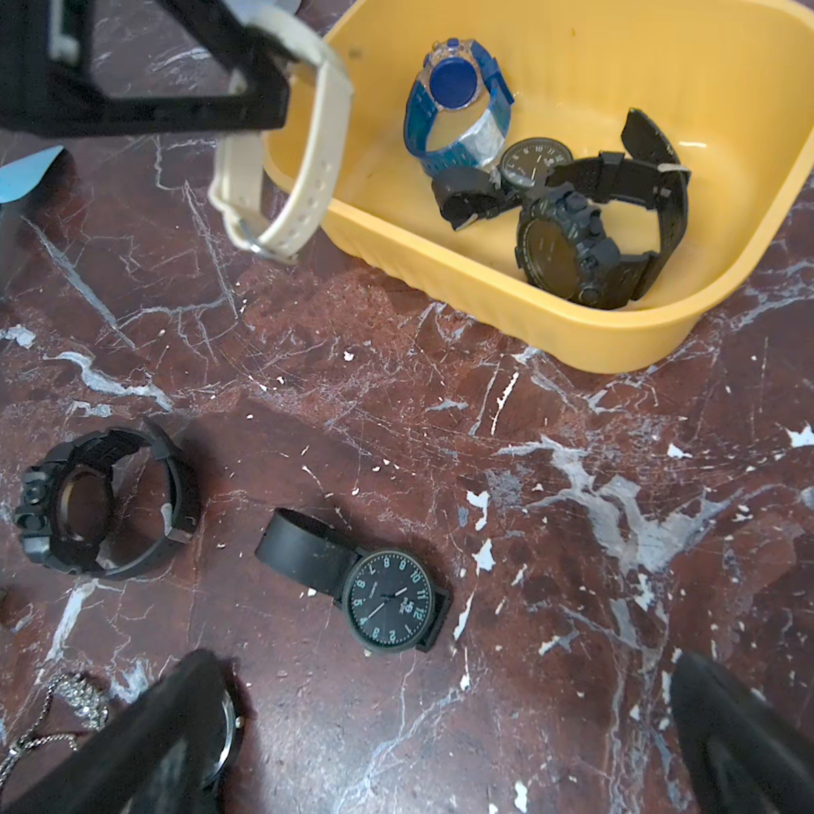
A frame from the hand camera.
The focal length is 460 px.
- how far left-right is the black watch near x=66, y=510 relative to the hand
- 186 mm to the left, roughly.
- In the hand cam, gripper up or down to aim squarely at the blue watch near x=459, y=77?
- Up, in its own frame.
- Test item: indicate whether the shallow yellow tub near x=735, y=72 is located left or right of the gripper.
- For the shallow yellow tub near x=735, y=72, it's right.
- Along the gripper's pointing direction, would the shallow yellow tub near x=735, y=72 lie beyond a 100 mm advance? (Y/N)
- Y
